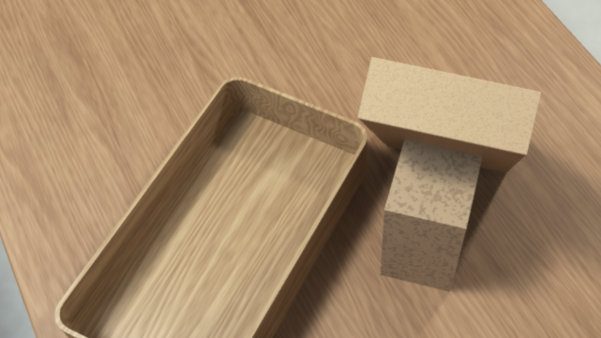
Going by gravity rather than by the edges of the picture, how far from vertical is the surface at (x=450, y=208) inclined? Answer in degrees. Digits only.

90

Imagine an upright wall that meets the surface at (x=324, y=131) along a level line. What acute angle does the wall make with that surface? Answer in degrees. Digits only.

0

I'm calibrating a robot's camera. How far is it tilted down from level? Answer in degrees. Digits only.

57

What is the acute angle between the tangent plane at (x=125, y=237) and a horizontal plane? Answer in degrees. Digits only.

90

